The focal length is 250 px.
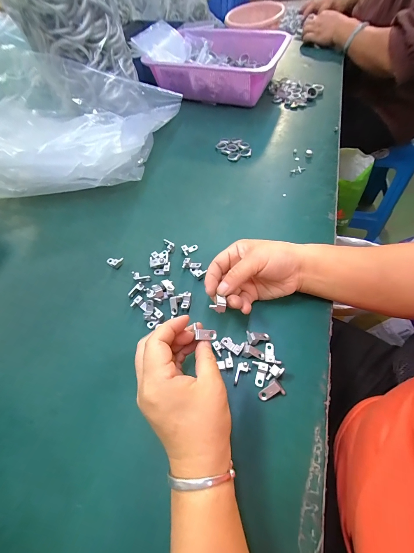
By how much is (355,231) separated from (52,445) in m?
1.21

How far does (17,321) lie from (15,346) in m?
0.04

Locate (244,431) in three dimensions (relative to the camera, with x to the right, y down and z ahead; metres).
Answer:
(0.036, 0.150, 0.241)

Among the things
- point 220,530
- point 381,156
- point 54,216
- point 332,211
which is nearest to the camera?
point 220,530

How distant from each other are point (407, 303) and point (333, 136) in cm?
36.8

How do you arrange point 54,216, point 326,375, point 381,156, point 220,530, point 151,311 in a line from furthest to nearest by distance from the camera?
point 381,156, point 54,216, point 151,311, point 326,375, point 220,530

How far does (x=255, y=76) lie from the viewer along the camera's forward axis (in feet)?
1.62

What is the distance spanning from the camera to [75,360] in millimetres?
289

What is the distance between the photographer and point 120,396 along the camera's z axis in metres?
0.27

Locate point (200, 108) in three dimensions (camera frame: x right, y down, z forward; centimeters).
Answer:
(-1.6, -40.8, 60.0)

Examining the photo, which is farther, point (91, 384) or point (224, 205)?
point (224, 205)

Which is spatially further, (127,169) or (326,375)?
(127,169)

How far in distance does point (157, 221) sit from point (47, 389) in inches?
10.57

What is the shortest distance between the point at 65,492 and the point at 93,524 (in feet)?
0.12

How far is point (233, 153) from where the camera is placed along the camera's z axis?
481 mm

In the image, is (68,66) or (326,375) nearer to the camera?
(326,375)

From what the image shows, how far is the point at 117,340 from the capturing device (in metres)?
0.30

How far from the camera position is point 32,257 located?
0.38 meters

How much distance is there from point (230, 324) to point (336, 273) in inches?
5.23

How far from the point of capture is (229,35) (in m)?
0.61

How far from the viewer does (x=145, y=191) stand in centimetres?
44.0

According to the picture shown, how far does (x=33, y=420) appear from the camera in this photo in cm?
25.6

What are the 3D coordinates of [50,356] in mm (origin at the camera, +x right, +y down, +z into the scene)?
(-184, 94, 291)
